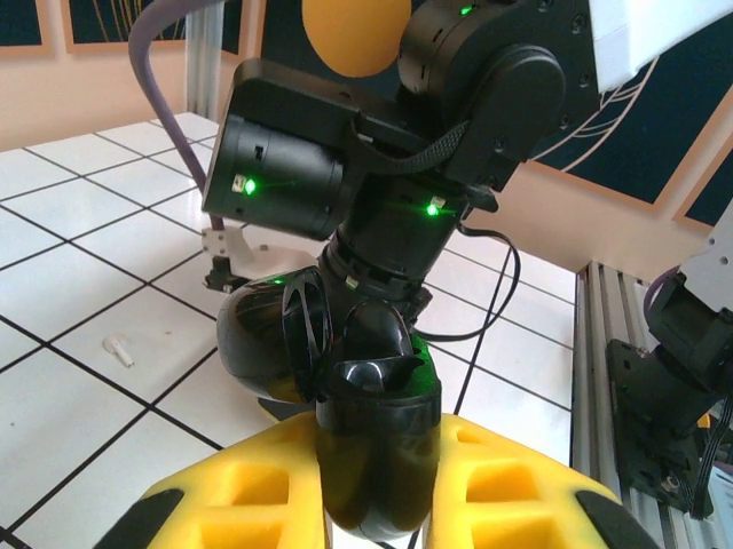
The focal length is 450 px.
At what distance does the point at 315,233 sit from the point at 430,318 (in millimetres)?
293

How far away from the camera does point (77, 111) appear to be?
624mm

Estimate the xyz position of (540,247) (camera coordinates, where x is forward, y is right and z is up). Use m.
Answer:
(0.725, 0.282, 0.047)

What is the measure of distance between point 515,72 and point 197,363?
30.7 cm

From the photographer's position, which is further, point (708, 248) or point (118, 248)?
point (118, 248)

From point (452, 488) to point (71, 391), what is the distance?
1.096 feet

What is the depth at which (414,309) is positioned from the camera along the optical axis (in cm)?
25.8

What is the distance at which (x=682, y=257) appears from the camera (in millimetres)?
655

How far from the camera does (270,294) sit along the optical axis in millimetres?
76

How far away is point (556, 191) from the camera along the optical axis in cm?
68.1

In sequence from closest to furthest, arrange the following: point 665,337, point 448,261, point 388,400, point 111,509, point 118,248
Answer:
point 388,400
point 111,509
point 665,337
point 118,248
point 448,261

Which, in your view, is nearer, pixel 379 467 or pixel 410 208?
pixel 379 467

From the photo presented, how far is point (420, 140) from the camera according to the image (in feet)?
0.625

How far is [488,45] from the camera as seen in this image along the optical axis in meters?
0.166

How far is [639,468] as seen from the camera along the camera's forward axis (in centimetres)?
37.1

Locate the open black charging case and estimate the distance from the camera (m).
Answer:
(369, 395), 0.066 m

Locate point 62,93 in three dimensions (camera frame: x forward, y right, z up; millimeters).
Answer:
(595, -401, 244)

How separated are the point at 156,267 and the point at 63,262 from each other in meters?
0.079
